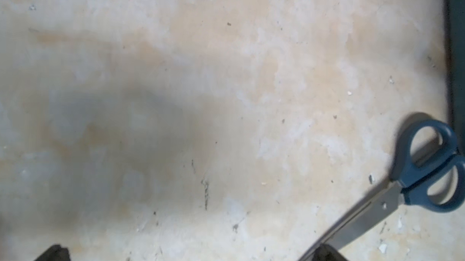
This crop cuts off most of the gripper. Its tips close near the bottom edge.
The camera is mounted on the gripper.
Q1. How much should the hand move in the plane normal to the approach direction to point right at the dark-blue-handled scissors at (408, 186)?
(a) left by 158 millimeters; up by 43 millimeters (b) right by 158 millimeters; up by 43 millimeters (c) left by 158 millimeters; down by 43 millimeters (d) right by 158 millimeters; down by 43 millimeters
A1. d

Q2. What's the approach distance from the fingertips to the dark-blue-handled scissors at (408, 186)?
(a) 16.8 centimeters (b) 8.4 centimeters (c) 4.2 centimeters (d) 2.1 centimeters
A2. b

